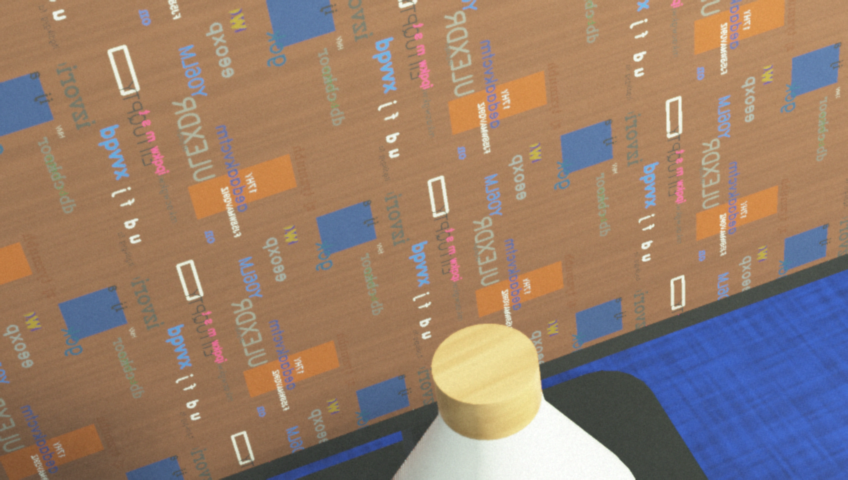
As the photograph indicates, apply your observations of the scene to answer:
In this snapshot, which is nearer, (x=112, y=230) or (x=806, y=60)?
(x=112, y=230)

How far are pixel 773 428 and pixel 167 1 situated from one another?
1.417 ft

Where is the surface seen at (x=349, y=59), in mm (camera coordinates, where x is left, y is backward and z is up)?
(25, -557, 61)

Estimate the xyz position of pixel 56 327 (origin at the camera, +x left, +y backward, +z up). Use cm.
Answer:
(13.2, -58.8, -3.1)

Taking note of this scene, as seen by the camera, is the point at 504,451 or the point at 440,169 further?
the point at 440,169

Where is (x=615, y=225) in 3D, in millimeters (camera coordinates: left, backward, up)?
(-77, -655, 6)

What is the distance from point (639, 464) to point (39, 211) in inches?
14.32

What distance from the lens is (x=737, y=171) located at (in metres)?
0.66

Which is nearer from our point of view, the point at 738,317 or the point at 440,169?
the point at 440,169

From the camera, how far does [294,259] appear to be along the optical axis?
0.61 metres

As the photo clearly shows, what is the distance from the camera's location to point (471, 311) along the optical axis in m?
0.66

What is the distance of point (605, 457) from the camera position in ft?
1.65

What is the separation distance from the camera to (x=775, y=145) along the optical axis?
65.8 centimetres

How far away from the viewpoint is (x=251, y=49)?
541mm

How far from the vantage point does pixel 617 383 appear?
0.84m

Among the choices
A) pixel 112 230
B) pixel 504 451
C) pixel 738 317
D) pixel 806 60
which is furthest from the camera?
pixel 738 317

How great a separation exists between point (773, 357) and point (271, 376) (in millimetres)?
322

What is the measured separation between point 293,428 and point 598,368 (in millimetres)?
246

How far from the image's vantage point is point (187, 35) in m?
0.53

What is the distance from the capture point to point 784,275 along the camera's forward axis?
71.2cm

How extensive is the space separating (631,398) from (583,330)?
15.5cm

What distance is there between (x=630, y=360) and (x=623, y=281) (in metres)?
0.19

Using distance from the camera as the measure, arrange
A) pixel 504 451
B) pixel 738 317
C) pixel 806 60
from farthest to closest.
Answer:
1. pixel 738 317
2. pixel 806 60
3. pixel 504 451
